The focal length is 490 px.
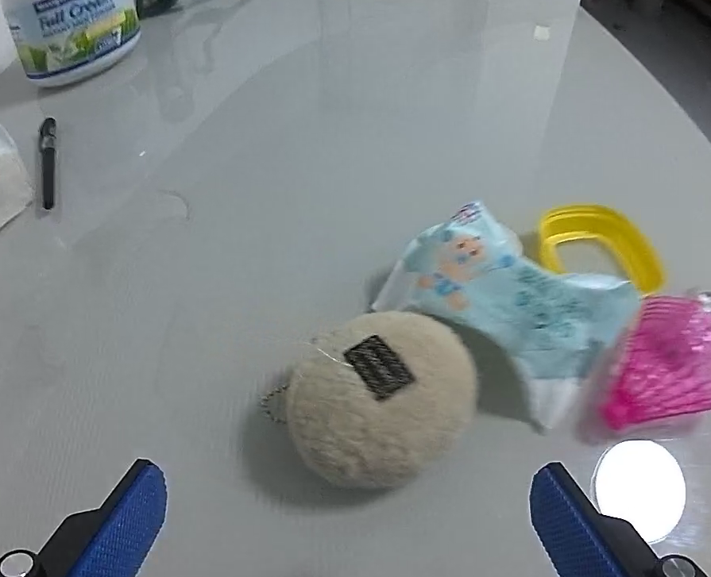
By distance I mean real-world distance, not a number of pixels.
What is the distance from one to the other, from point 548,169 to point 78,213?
0.329 m

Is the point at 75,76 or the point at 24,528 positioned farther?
the point at 75,76

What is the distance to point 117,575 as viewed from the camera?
75mm

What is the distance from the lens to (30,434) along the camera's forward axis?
195 mm

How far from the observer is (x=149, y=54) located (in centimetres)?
45.7

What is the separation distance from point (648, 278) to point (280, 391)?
213mm

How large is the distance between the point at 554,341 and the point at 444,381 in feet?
0.180

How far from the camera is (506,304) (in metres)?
0.195

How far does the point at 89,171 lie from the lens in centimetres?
32.3

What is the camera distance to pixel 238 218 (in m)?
0.285

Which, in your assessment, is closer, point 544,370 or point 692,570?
point 692,570

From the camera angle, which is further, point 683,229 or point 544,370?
point 683,229

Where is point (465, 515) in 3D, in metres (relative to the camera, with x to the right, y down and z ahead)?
(0.045, 0.091, 0.179)

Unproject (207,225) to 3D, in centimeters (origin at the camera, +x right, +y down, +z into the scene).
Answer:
(-8.8, -3.9, 28.1)

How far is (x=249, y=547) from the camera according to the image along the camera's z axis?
17.0 centimetres

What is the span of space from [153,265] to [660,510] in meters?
0.293

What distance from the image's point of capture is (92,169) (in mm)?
324

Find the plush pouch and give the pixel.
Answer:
[381,409]
